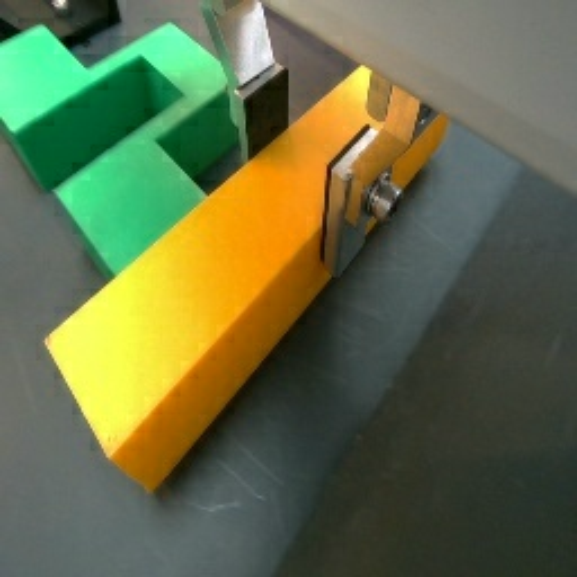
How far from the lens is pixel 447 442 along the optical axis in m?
0.107

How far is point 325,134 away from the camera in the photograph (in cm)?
14.3

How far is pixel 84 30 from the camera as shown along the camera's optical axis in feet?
0.816

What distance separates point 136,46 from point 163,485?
0.177m

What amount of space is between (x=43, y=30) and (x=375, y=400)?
0.237 m

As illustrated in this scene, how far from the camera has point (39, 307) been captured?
160mm

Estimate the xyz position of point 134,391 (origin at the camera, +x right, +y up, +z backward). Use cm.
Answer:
(-4.0, -2.1, -9.6)

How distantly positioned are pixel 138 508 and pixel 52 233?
0.381 ft

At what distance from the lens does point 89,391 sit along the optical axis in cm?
9.6

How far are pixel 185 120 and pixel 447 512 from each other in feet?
0.534

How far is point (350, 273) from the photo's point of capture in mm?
173

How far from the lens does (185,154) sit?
7.25 inches

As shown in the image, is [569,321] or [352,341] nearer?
[569,321]

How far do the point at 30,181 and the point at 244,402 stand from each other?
15.5 cm

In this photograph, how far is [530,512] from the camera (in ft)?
0.268

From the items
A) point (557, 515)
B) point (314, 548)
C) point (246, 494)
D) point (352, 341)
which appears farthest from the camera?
point (352, 341)

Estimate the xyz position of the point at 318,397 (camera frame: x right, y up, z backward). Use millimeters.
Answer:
(15, -34, -146)

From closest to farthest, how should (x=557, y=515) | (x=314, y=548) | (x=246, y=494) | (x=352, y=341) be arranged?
(x=557, y=515), (x=314, y=548), (x=246, y=494), (x=352, y=341)

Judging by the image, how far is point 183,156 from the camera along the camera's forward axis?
18.3cm

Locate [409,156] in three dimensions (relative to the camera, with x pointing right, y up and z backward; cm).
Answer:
(5.9, 4.6, -16.3)

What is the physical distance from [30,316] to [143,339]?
0.303ft

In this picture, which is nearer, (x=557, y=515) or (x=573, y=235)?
(x=557, y=515)
